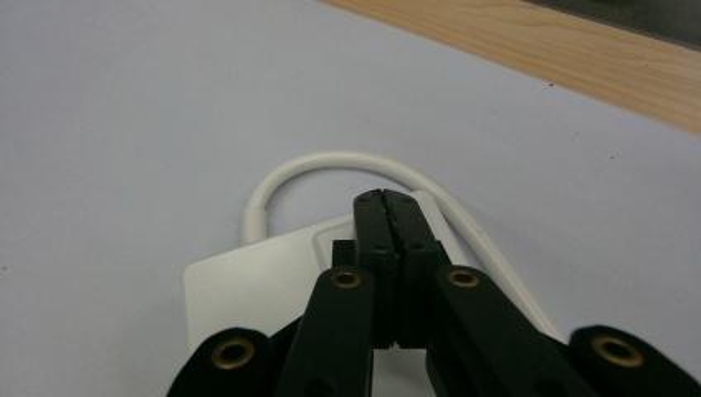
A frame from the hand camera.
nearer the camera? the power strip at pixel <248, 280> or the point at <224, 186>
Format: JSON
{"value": "power strip at pixel <248, 280>"}

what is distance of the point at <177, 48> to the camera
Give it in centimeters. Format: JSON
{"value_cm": 20.6}

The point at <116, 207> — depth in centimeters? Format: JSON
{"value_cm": 15.3}

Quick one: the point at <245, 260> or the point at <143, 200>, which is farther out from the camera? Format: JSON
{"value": "point at <143, 200>"}

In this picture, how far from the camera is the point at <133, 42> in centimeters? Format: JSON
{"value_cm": 21.1}

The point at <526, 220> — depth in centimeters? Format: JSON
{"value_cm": 14.1}

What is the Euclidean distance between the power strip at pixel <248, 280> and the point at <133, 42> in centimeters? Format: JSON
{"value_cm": 18.4}

